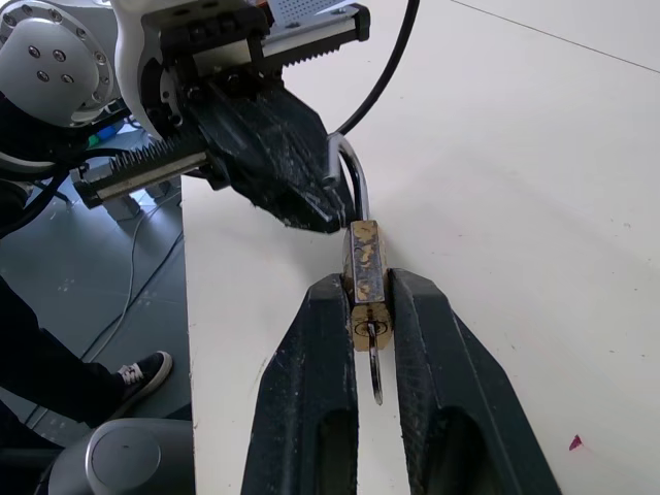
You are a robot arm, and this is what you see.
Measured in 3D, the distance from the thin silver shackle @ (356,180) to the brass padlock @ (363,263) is 2.7 centimeters.
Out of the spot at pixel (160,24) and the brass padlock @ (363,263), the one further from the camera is the spot at pixel (160,24).
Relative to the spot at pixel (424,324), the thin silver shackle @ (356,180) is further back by 3.8 centimeters.
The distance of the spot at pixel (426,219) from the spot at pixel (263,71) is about 14.8 centimeters.
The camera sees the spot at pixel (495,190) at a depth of 25.6 centimeters.
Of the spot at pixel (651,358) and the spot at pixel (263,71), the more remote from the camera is the spot at pixel (651,358).
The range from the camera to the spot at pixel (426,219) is 25.7 centimeters.
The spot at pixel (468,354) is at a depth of 6.8 centimeters.
